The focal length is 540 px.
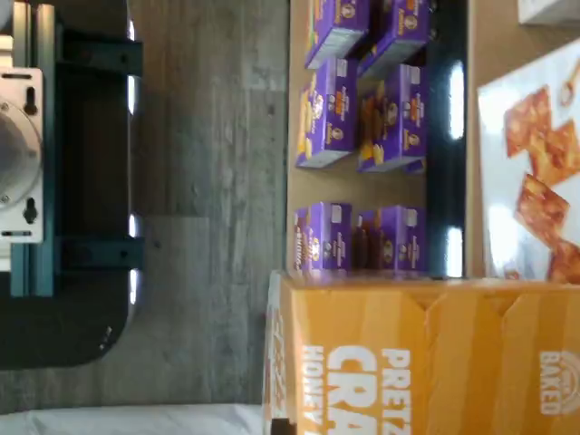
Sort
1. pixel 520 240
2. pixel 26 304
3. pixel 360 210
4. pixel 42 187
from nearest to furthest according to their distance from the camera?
1. pixel 520 240
2. pixel 42 187
3. pixel 26 304
4. pixel 360 210

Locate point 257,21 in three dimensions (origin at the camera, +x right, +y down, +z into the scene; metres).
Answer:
(-0.078, -0.401, 1.069)

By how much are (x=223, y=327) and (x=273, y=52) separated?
0.541 m

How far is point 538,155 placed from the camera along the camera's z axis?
0.957ft

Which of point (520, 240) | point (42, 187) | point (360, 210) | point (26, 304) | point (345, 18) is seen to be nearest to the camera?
point (520, 240)

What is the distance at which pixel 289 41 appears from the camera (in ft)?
3.359

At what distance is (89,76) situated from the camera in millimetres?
670

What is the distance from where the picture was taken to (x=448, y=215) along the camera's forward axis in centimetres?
38.0

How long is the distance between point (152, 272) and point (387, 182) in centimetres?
46.8

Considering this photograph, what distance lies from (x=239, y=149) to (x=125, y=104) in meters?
0.376

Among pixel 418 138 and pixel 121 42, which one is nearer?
pixel 121 42

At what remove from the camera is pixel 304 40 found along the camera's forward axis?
100.5cm

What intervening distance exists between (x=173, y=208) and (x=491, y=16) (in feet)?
2.496

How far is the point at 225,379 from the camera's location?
3.371 feet

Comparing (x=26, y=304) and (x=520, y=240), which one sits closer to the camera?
(x=520, y=240)

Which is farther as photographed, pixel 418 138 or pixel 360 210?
pixel 360 210

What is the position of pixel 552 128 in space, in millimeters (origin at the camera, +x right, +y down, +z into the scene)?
(130, -51, 282)

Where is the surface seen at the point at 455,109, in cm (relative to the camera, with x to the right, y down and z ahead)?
(10.8, -8.1, 37.6)

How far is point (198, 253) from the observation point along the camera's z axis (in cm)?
102.7

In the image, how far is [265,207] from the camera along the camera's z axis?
1056 millimetres

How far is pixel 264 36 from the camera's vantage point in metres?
1.070

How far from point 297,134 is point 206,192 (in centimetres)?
20.8

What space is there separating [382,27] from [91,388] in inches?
31.33
